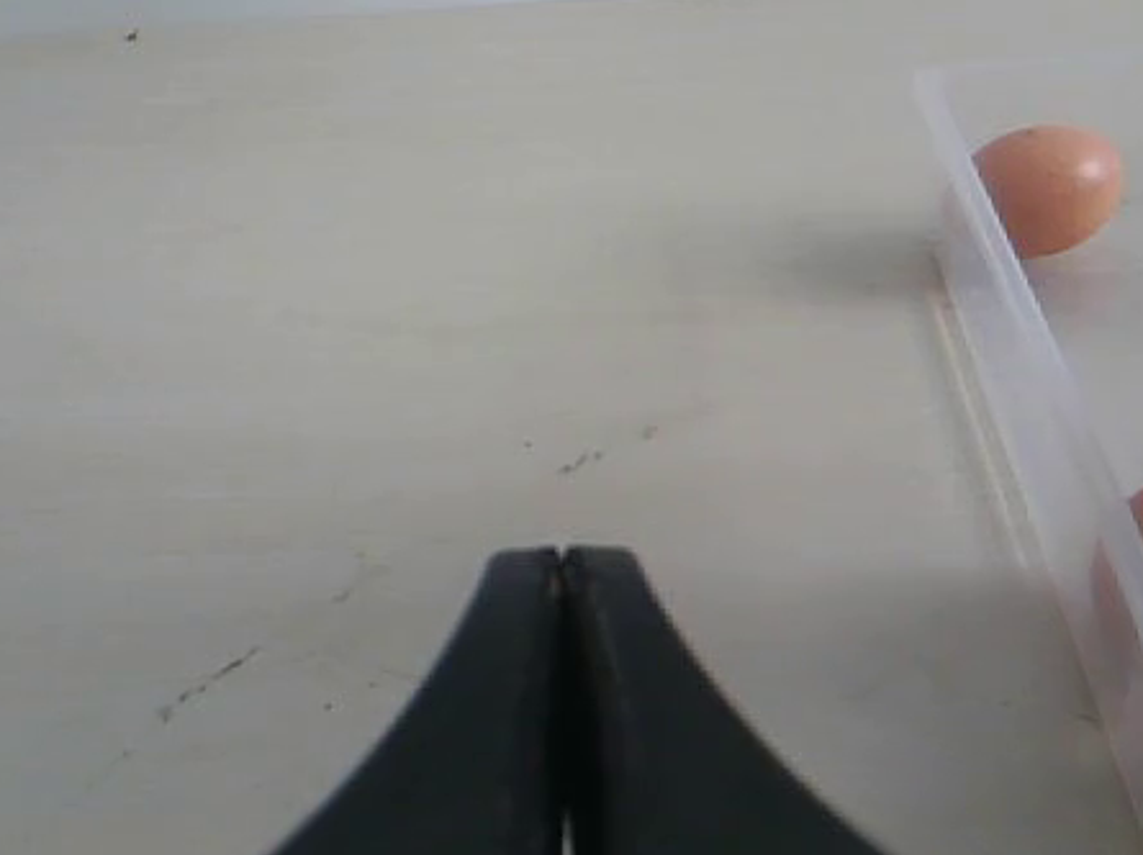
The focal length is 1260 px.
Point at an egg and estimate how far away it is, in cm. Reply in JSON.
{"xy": [1054, 181], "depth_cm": 40.7}
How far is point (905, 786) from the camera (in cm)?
27.8
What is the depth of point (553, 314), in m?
0.431
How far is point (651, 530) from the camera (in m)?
0.346
